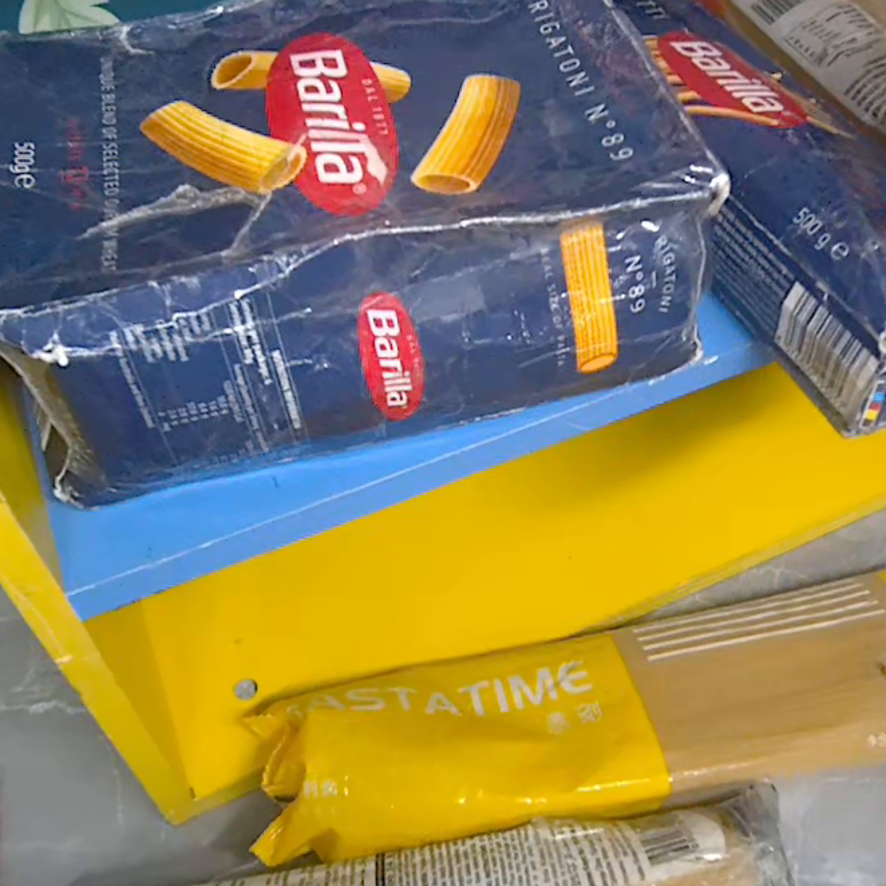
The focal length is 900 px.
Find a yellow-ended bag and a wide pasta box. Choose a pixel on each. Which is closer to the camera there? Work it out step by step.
Yellow-ended bag: pixel (822, 677), depth ~ 36.1 cm
Wide pasta box: pixel (340, 214), depth ~ 23.8 cm
Depths: 23.8 < 36.1
Answer: wide pasta box
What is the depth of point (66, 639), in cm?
25.6
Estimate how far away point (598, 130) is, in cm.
26.0
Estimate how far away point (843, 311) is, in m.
0.26
